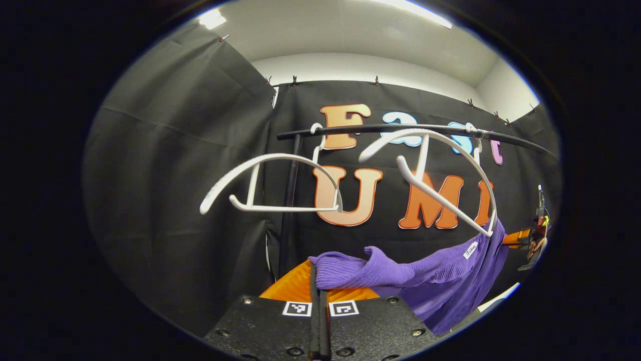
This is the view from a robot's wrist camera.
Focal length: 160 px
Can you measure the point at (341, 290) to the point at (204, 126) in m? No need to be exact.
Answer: 0.64 m
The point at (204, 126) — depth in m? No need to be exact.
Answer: 0.43 m
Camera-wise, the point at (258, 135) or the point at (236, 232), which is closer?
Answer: The point at (236, 232)
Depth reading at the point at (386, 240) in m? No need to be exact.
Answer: 0.64 m
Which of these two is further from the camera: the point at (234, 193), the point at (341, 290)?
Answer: The point at (234, 193)
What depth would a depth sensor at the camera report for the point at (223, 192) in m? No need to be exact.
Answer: 0.53 m
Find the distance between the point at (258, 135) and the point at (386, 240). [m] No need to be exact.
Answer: 0.85 m
